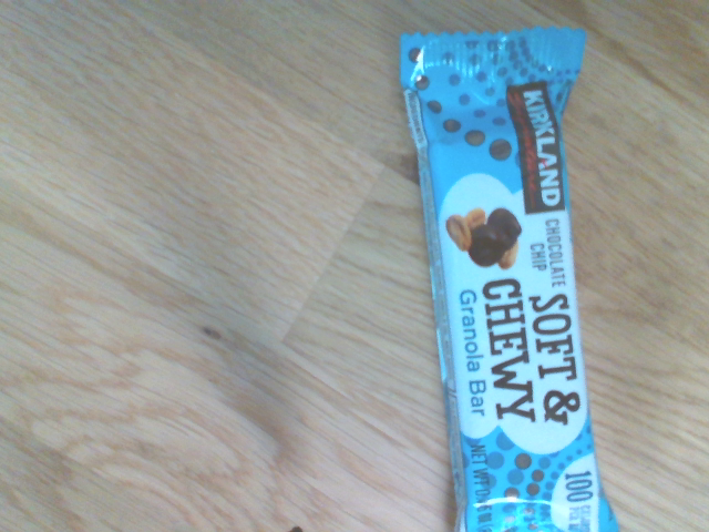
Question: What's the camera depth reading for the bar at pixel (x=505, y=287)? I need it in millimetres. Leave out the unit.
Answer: 154

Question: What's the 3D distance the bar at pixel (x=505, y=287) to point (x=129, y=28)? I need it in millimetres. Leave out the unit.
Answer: 111

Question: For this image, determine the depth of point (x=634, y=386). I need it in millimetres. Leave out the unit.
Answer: 174

